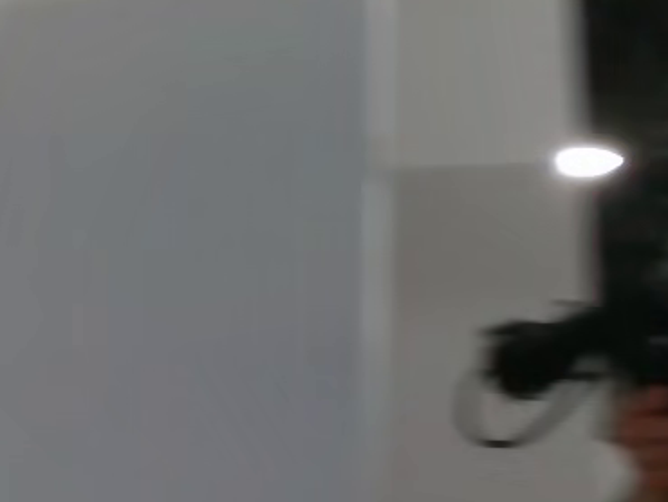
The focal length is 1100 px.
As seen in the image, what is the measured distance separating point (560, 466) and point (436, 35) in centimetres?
63.3

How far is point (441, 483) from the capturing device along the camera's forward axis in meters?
1.39

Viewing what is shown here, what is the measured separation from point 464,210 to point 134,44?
2.731ft

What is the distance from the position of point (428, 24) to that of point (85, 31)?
2.898ft

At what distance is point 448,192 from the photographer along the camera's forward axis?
5.127 ft

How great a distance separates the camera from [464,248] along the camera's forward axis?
1.53m

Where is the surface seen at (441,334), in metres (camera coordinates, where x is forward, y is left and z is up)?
(1.480, -0.143, -0.112)

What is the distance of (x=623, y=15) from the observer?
3.63 meters

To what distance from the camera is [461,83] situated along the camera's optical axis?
1574 millimetres

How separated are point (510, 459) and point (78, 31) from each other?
840 mm

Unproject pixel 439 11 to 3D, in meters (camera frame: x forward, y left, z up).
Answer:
(1.616, -0.155, 0.352)

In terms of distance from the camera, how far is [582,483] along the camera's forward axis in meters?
1.39

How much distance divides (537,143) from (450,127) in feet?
0.40

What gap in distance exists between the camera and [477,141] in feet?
5.06

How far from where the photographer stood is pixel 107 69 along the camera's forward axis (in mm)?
786

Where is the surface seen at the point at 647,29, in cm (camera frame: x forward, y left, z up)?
(361.2, -101.3, 71.9)

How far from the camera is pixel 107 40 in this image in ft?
2.62
